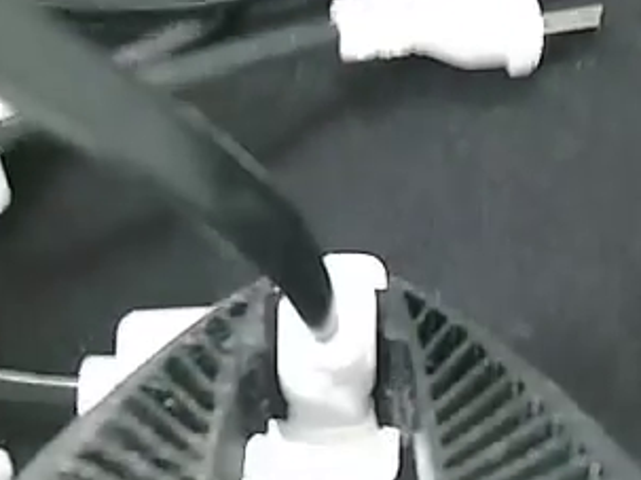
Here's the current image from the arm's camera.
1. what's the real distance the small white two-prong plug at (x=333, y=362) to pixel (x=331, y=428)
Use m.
Roughly 0.013 m
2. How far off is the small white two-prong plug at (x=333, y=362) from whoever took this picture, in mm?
Roughly 123 mm
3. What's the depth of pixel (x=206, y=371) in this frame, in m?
Roughly 0.115 m
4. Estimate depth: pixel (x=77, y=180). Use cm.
Roughly 19.1 cm
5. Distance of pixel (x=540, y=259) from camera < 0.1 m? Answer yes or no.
No
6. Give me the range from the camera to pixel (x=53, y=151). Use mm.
Roughly 192 mm
